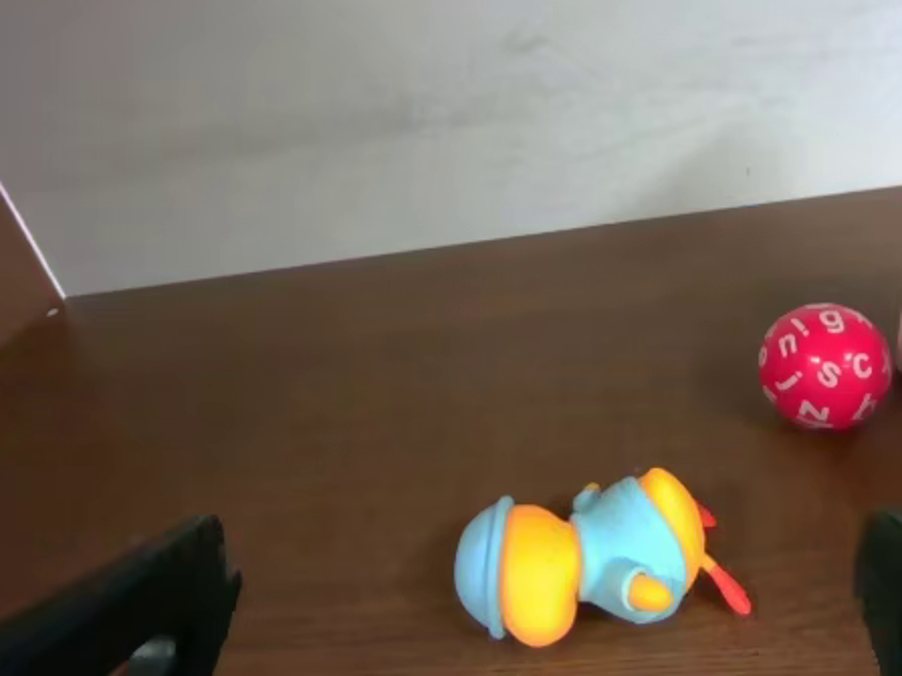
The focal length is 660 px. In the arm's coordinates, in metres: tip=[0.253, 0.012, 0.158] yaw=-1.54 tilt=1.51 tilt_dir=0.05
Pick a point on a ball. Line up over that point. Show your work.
Ball: at (826, 366)
Spot straight below the gripper: below the picture
Gap right in the picture ~ 0.116 m
Gap up in the picture ~ 0.199 m
Picture right, in the arm's axes = (cos(yaw), sin(yaw)) = (cos(-1.54), sin(-1.54)) = (0.031, -1.000)
Picture up, in the arm's axes = (-sin(yaw), cos(yaw)) = (1.000, 0.031)
Move = gap right * picture right + gap up * picture up = 0.116 * (0.031, -1.000) + 0.199 * (1.000, 0.031) = (0.203, -0.110) m
Target = tip + move = (0.253, 0.012) + (0.203, -0.110) = (0.456, -0.098) m
Length of the move = sqrt(0.203**2 + (-0.110)**2) = 0.231 m
Lined up to begin with (within 0.02 m)? 0.231 >= 0.02, so no
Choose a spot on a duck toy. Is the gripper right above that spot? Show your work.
Duck toy: at (590, 557)
Spot straight below the gripper: below the picture
Gap right in the picture ~ -0.004 m
Gap up in the picture ~ 0.107 m
Picture right, in the arm's axes = (cos(yaw), sin(yaw)) = (cos(-1.54), sin(-1.54)) = (0.031, -1.000)
Picture up, in the arm's axes = (-sin(yaw), cos(yaw)) = (1.000, 0.031)
Move = gap right * picture right + gap up * picture up = -0.004 * (0.031, -1.000) + 0.107 * (1.000, 0.031) = (0.107, 0.007) m
Target = tip + move = (0.253, 0.012) + (0.107, 0.007) = (0.360, 0.019) m
Length of the move = sqrt(0.107**2 + 0.007**2) = 0.107 m
Lined up (within 0.02 m)? 0.107 >= 0.02, so no
